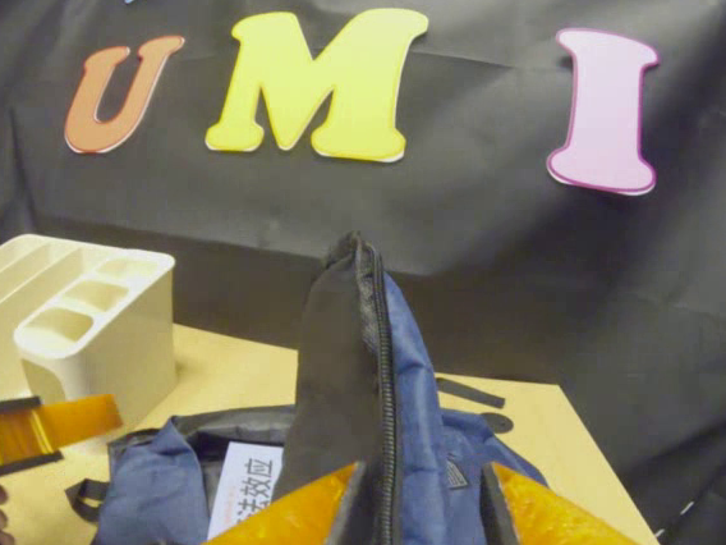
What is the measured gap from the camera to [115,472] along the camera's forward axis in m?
0.294

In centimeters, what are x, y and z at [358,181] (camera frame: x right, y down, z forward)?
(-0.9, -15.5, 61.2)

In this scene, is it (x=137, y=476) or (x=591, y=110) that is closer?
(x=137, y=476)

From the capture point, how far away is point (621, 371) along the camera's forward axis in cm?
56.3

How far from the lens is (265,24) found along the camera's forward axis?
63.2 centimetres

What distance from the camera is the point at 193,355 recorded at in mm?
629

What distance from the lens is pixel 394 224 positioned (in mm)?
604

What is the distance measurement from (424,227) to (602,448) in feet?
1.714

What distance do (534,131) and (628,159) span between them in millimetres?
139

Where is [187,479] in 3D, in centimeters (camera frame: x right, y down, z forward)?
(-16.8, 20.1, 31.2)

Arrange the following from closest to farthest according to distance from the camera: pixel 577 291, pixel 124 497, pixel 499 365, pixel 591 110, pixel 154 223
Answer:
pixel 124 497 < pixel 591 110 < pixel 577 291 < pixel 499 365 < pixel 154 223

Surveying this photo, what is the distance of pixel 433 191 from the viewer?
0.583 meters

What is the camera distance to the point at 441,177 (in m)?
0.577

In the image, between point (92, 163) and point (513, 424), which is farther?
point (92, 163)

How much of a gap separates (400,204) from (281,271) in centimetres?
21.9

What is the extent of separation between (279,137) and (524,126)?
373mm

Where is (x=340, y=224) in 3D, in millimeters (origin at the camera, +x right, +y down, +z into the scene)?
(-34, -82, 624)

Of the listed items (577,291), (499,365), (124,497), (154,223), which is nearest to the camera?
(124,497)

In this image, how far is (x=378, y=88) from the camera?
0.592m

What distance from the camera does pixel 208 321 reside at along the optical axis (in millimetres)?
714

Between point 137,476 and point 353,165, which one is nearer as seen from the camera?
point 137,476

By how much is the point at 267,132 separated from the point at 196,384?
17.71 inches

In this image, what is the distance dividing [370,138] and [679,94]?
0.492 metres
